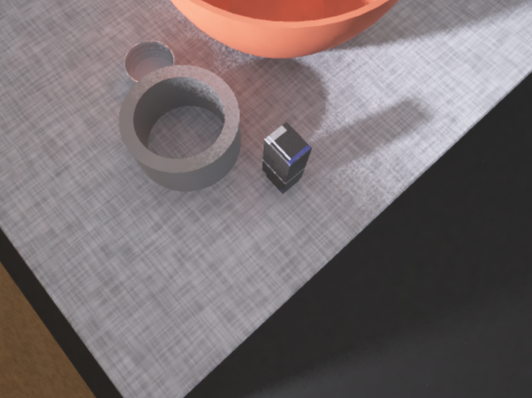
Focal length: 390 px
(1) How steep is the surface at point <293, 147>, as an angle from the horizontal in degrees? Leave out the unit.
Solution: 0
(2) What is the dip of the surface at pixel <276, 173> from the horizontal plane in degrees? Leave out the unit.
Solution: 90
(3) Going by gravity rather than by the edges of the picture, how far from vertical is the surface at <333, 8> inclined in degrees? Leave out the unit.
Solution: 46
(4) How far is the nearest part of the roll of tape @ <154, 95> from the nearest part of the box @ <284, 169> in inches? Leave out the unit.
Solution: 1
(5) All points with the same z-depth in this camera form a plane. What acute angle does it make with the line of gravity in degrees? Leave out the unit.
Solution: 73
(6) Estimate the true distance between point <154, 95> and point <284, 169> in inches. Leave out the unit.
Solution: 5
